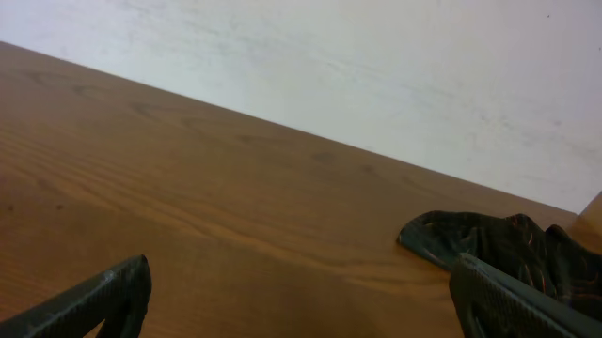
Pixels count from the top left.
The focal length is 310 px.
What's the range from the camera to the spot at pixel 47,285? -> About 9.3 inches
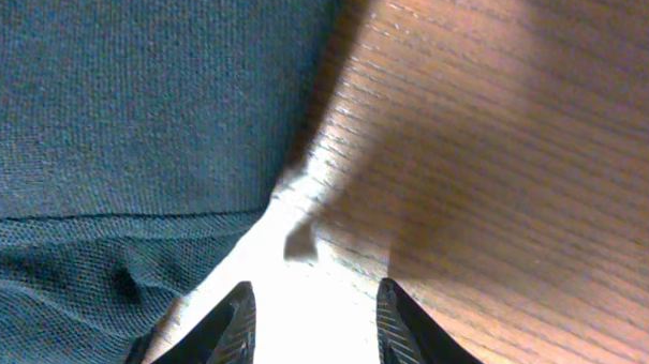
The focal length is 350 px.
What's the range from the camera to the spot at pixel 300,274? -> About 4.4 inches
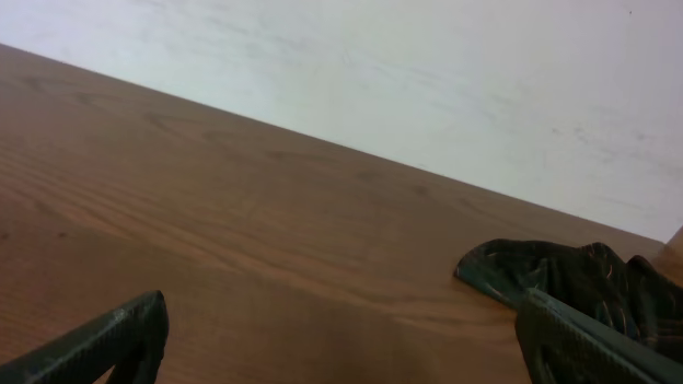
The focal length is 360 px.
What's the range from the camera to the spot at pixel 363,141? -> About 23.7 inches
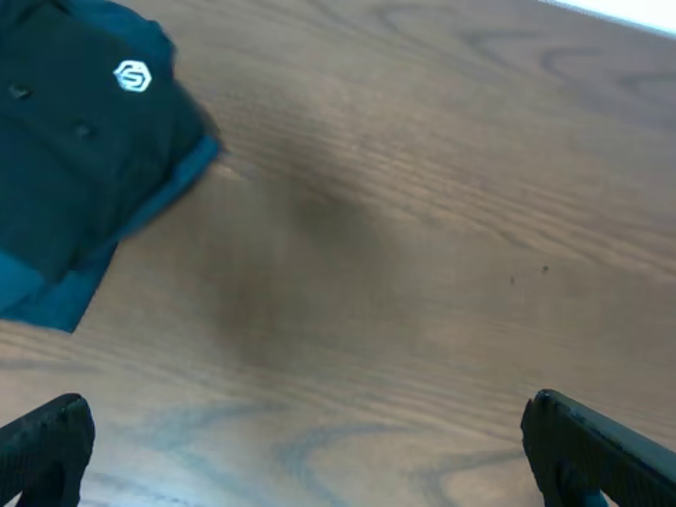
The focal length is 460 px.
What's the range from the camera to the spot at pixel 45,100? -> About 11.0 inches
